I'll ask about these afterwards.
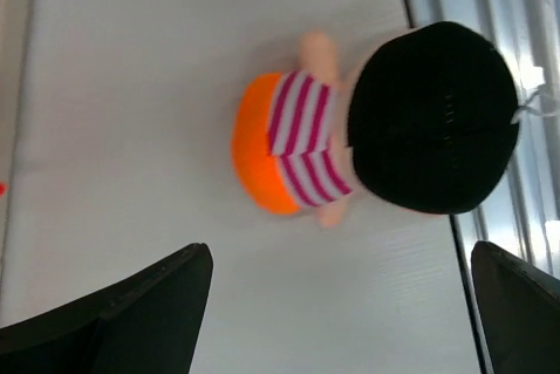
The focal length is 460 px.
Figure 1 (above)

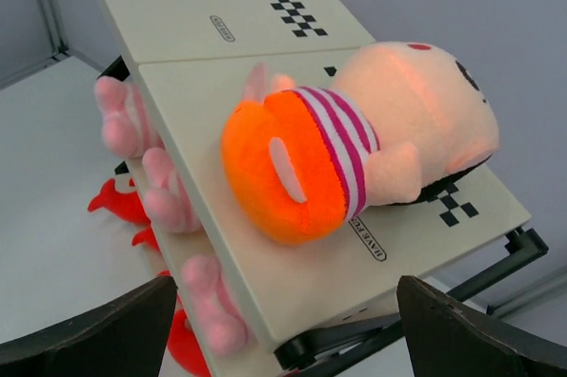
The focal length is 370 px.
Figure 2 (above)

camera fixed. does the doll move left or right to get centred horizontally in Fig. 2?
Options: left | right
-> left
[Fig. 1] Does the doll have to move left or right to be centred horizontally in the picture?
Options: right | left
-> left
